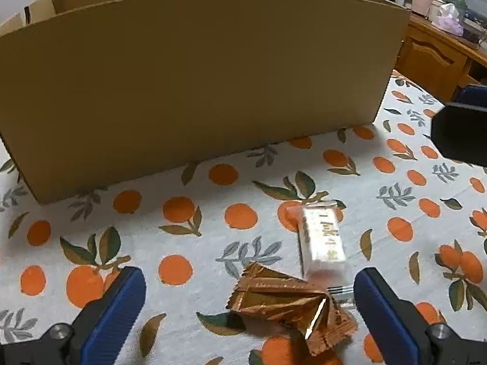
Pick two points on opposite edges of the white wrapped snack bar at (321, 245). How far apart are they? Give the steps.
Real size: about 2.4 cm
Opposite edges: (300, 248), (342, 243)
Apparent size = sqrt((342 - 300)^2 + (248 - 243)^2) = 42 px
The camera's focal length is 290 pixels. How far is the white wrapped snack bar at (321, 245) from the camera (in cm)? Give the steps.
Depth = focal length * real size / apparent size = 290 * 2.4 / 42 = 16.6 cm
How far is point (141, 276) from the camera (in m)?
0.111
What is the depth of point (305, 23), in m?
0.158
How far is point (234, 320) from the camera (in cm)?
13.6
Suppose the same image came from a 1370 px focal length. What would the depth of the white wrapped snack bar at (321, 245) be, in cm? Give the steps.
Depth = focal length * real size / apparent size = 1370 * 2.4 / 42 = 78.3 cm
